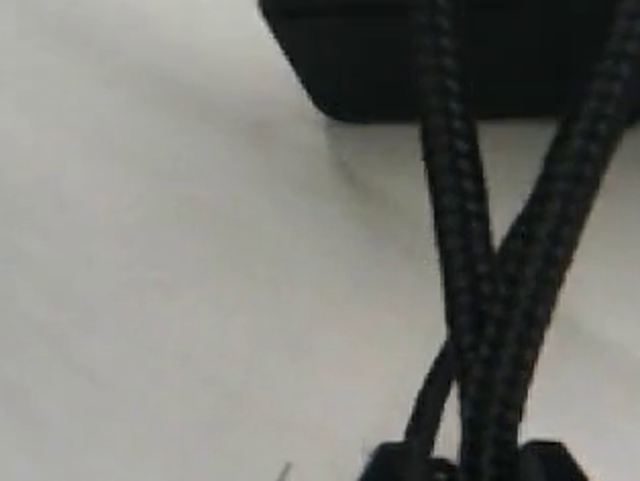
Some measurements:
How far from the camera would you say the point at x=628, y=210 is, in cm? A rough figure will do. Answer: It's roughly 30 centimeters from the lens.
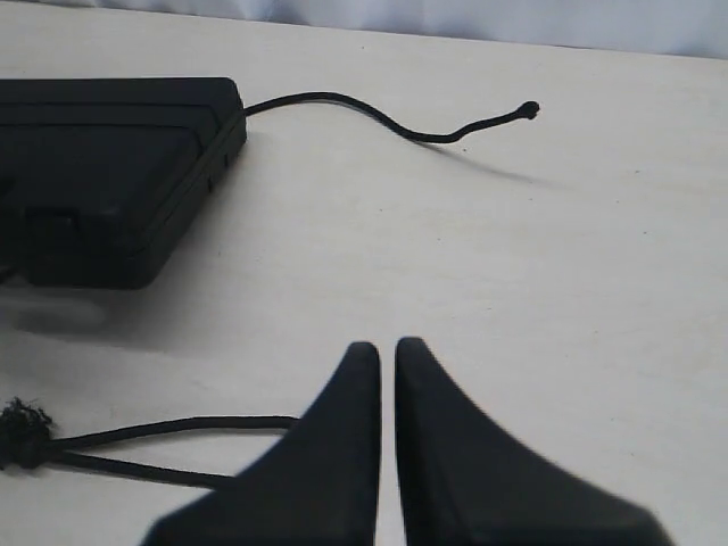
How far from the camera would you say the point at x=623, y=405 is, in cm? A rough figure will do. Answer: It's roughly 35 centimeters from the lens.
